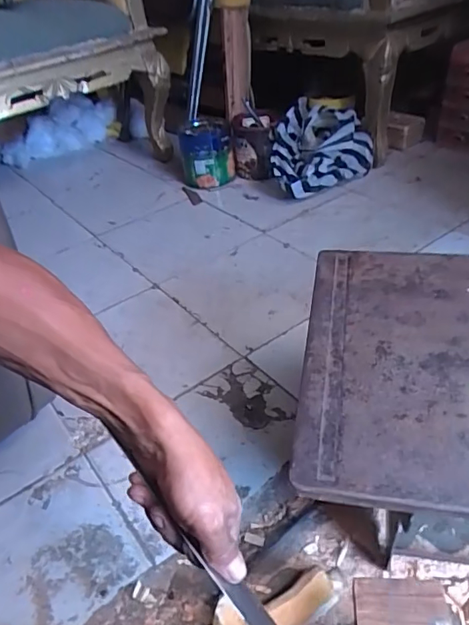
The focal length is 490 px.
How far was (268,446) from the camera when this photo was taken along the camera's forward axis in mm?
689

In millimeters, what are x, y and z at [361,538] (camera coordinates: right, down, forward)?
(151, 270, 589)

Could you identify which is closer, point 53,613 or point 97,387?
point 97,387

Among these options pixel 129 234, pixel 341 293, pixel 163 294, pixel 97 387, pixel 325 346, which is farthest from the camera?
pixel 129 234

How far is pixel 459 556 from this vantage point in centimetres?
56.0

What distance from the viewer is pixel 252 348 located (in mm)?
843

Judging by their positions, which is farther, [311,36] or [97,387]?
[311,36]

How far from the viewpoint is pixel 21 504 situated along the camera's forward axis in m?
0.65

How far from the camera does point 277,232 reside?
1.11 metres

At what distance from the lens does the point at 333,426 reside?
0.43 m

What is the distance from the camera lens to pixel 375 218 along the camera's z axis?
1165 millimetres

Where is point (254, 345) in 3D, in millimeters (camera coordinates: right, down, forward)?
(34, 57, 845)

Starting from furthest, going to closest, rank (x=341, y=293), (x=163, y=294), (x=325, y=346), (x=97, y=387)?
(x=163, y=294) > (x=341, y=293) > (x=325, y=346) > (x=97, y=387)

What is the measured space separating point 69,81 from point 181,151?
0.32 m

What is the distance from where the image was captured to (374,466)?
0.39 meters

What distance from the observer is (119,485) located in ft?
2.17

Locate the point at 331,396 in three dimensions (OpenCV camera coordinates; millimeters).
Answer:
(90, 77, 453)

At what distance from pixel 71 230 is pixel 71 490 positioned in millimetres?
782

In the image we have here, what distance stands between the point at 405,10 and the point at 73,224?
3.223 feet

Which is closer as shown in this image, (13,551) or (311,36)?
(13,551)

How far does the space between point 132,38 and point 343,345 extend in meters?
1.09

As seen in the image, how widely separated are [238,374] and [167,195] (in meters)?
0.71

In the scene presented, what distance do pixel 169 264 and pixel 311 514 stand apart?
2.077ft
